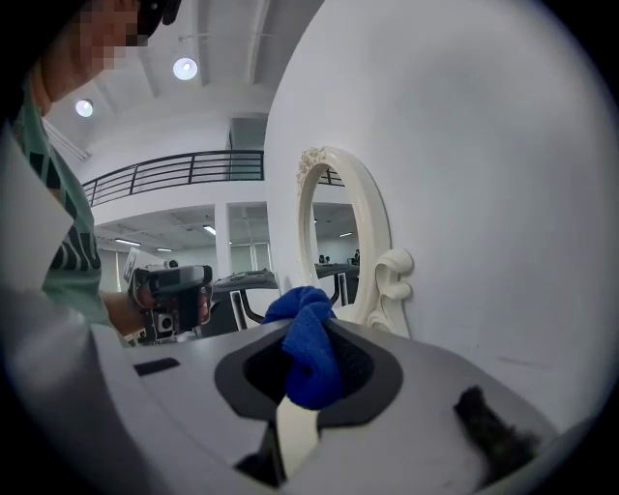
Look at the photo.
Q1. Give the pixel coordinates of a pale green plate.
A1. I can't see the pale green plate here.

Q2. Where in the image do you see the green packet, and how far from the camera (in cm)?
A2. I can't tell, because I don't see any green packet.

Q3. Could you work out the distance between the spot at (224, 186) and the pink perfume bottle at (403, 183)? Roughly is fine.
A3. There isn't a pink perfume bottle in this view.

